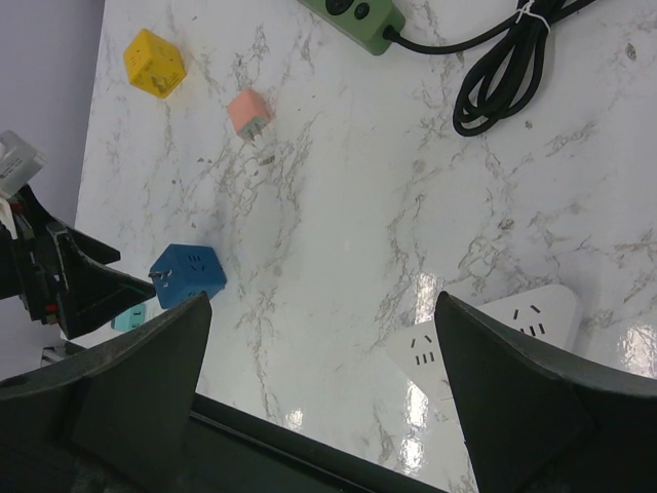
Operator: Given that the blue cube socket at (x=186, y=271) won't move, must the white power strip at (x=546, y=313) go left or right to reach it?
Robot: Left.
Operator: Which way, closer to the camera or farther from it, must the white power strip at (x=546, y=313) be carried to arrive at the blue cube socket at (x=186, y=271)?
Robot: Farther.
